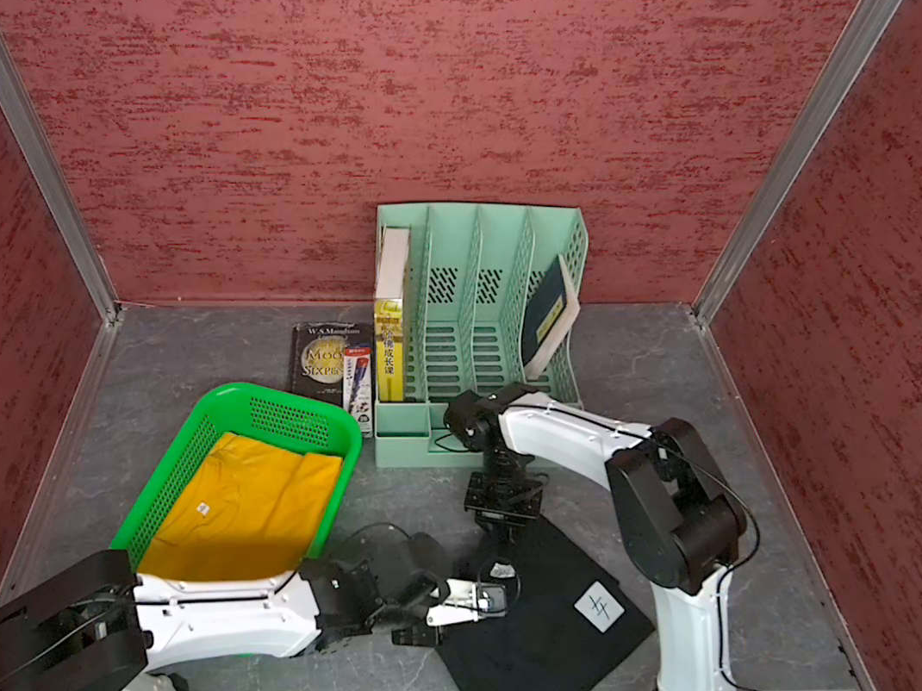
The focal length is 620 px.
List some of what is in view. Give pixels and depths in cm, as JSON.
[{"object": "pencil box", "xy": [358, 363], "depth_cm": 109.3}, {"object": "yellow book", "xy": [389, 296], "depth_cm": 86.4}, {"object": "black moon book", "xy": [318, 346], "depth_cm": 114.0}, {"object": "dark green notebook", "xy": [551, 308], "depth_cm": 102.7}]
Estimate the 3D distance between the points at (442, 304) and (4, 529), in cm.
80.7
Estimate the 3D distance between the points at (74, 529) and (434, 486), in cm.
55.2
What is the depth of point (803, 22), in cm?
85.9
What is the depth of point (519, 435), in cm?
70.6
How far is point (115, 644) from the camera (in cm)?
42.9
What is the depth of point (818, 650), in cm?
83.9
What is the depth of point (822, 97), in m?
0.912
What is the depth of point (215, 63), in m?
0.894
